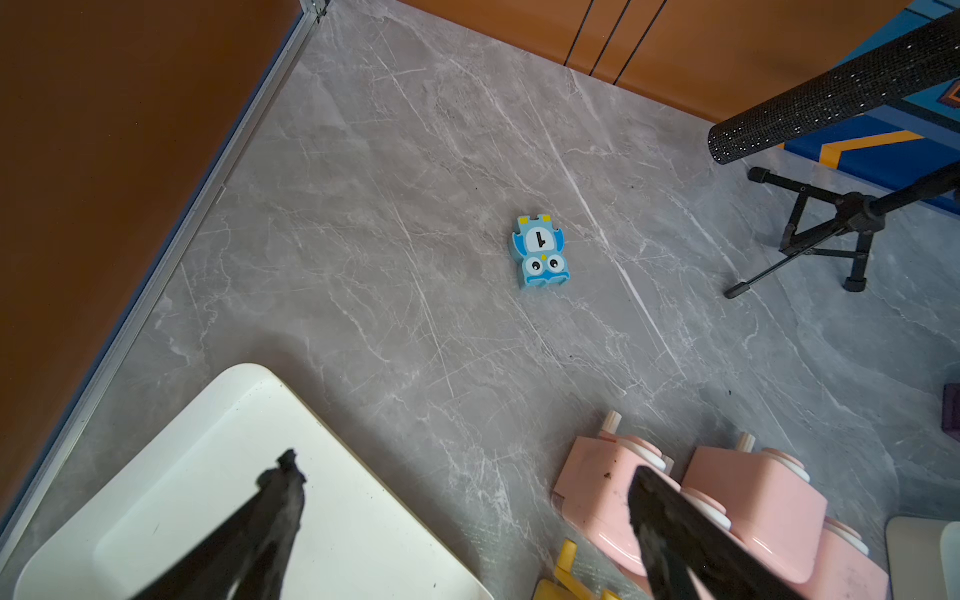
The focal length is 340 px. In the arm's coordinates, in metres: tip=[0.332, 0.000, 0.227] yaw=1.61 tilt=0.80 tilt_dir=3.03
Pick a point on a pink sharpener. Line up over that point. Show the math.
Pink sharpener: pixel (598, 483)
Spot straight below the gripper: (434, 436)
Error right in the picture ≈ 0.112 m
Error up in the picture ≈ -0.026 m
Picture right, in the arm's axes = (cos(yaw), sin(yaw)) = (cos(1.61), sin(1.61)) = (-0.039, 0.999)
Picture up, in the arm's axes = (-sin(yaw), cos(yaw)) = (-0.999, -0.039)
Move = error right × picture right + error up × picture up = 0.112 × (-0.039, 0.999) + (-0.026) × (-0.999, -0.039) = (0.022, 0.113) m
New position = tip + move = (0.332, 0.000) + (0.022, 0.113) = (0.354, 0.113) m
Distance to move = √(0.022² + 0.113²) = 0.115 m
Lined up already (within 0.02 m)? 0.115 ≥ 0.02, so no
